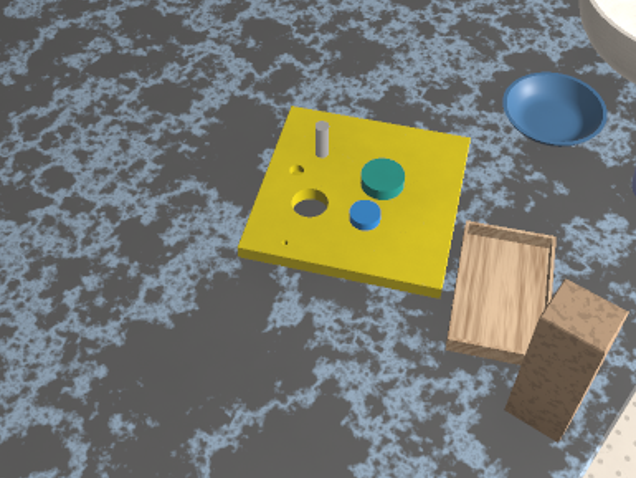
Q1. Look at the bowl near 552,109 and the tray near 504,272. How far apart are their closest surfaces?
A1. 3.2 inches

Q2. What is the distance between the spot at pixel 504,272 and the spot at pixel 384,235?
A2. 3.3 inches

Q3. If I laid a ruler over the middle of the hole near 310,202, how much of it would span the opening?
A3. 1.0 inches

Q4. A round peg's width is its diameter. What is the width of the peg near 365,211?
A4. 0.8 inches

